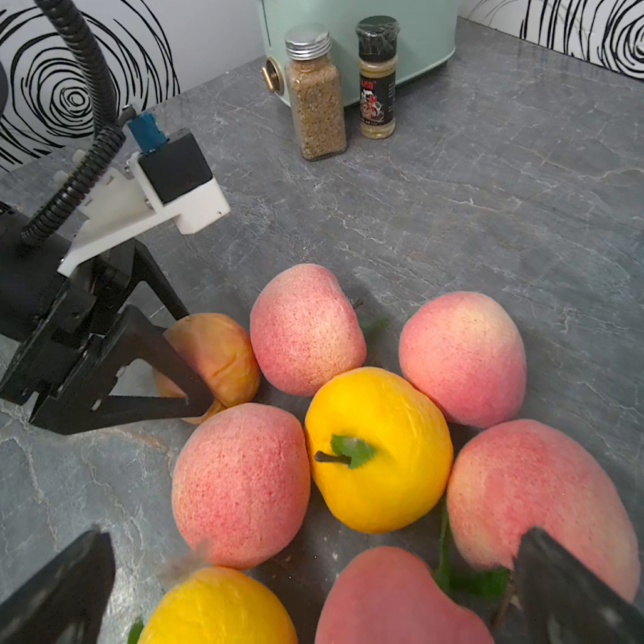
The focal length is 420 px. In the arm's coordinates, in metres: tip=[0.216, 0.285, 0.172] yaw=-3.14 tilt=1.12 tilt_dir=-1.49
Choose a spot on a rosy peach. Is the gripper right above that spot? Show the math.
Rosy peach: at (394, 602)
Going straight down, the gripper lands at: (355, 556)
Gap right in the picture ≈ 0.016 m
Gap up in the picture ≈ -0.015 m
Picture right, in the arm's axes = (cos(yaw), sin(yaw)) = (cos(-3.14), sin(-3.14)) = (-1.000, -0.002)
Picture up, in the arm's axes = (-sin(yaw), cos(yaw)) = (0.002, -1.000)
Move = gap right × picture right + gap up × picture up = 0.016 × (-1.000, -0.002) + (-0.015) × (0.002, -1.000) = (-0.016, 0.015) m
New position = tip + move = (0.216, 0.285) + (-0.016, 0.015) = (0.200, 0.300) m
Distance to move = √((-0.016)² + 0.015²) = 0.022 m
Lined up (within 0.02 m)? 0.022 ≥ 0.02, so no
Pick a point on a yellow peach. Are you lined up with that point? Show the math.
Yellow peach: at (220, 607)
Going straight down, the gripper lands at: (355, 556)
Gap right in the picture ≈ -0.054 m
Gap up in the picture ≈ -0.018 m
Picture right, in the arm's axes = (cos(yaw), sin(yaw)) = (cos(-3.14), sin(-3.14)) = (-1.000, -0.002)
Picture up, in the arm's axes = (-sin(yaw), cos(yaw)) = (0.002, -1.000)
Move = gap right × picture right + gap up × picture up = -0.054 × (-1.000, -0.002) + (-0.018) × (0.002, -1.000) = (0.054, 0.018) m
New position = tip + move = (0.216, 0.285) + (0.054, 0.018) = (0.270, 0.303) m
Distance to move = √(0.054² + 0.018²) = 0.057 m
Lined up (within 0.02 m)? 0.057 ≥ 0.02, so no
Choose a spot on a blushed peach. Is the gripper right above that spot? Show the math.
Blushed peach: at (537, 490)
Going straight down, the gripper lands at: (355, 556)
Gap right in the picture ≈ 0.079 m
Gap up in the picture ≈ 0.021 m
Picture right, in the arm's axes = (cos(yaw), sin(yaw)) = (cos(-3.14), sin(-3.14)) = (-1.000, -0.002)
Picture up, in the arm's axes = (-sin(yaw), cos(yaw)) = (0.002, -1.000)
Move = gap right × picture right + gap up × picture up = 0.079 × (-1.000, -0.002) + 0.021 × (0.002, -1.000) = (-0.079, -0.021) m
New position = tip + move = (0.216, 0.285) + (-0.079, -0.021) = (0.137, 0.264) m
Distance to move = √((-0.079)² + (-0.021)²) = 0.082 m
Lined up (within 0.02 m)? 0.082 ≥ 0.02, so no
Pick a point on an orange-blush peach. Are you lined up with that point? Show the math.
Orange-blush peach: at (220, 351)
Going straight down, the gripper lands at: (355, 556)
Gap right in the picture ≈ -0.080 m
Gap up in the picture ≈ 0.100 m
Picture right, in the arm's axes = (cos(yaw), sin(yaw)) = (cos(-3.14), sin(-3.14)) = (-1.000, -0.002)
Picture up, in the arm's axes = (-sin(yaw), cos(yaw)) = (0.002, -1.000)
Move = gap right × picture right + gap up × picture up = -0.080 × (-1.000, -0.002) + 0.100 × (0.002, -1.000) = (0.080, -0.100) m
New position = tip + move = (0.216, 0.285) + (0.080, -0.100) = (0.296, 0.185) m
Distance to move = √(0.080² + (-0.100)²) = 0.128 m
Lined up (within 0.02 m)? 0.128 ≥ 0.02, so no
